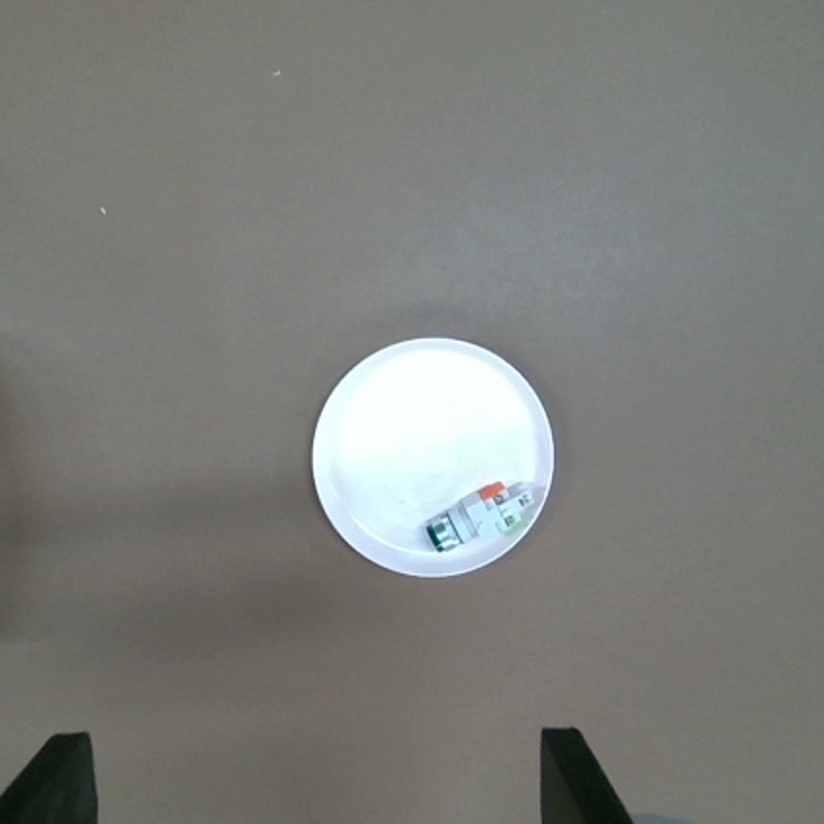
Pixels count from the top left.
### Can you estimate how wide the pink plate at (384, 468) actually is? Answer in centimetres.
It's about 18.1 cm across.

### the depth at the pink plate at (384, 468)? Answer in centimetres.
It's about 58.0 cm away.

